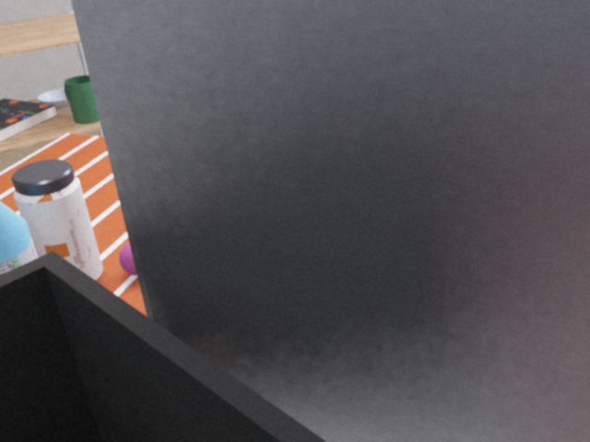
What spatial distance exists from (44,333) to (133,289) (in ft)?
0.82

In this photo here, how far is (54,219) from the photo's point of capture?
61.6 cm

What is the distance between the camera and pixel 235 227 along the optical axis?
358 mm

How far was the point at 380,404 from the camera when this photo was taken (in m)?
0.38

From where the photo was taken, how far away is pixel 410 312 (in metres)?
0.33

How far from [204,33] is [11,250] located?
339 mm

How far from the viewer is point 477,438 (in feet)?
1.18

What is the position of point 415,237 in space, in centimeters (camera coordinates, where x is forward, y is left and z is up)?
(30.8, -6.1, -0.8)

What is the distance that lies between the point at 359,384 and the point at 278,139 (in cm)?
16.5

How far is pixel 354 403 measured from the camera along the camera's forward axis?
0.39 m

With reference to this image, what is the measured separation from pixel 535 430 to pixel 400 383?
0.08 metres

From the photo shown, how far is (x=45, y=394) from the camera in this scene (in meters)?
0.43

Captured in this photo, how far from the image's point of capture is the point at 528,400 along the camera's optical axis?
329 millimetres

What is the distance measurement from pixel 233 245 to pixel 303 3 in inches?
5.95

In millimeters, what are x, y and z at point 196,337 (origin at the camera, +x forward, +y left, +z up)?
(424, 67, -80)

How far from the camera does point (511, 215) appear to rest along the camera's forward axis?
0.28m

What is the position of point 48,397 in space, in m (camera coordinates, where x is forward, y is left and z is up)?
(0.433, 0.171, -0.123)

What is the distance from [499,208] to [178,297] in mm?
224
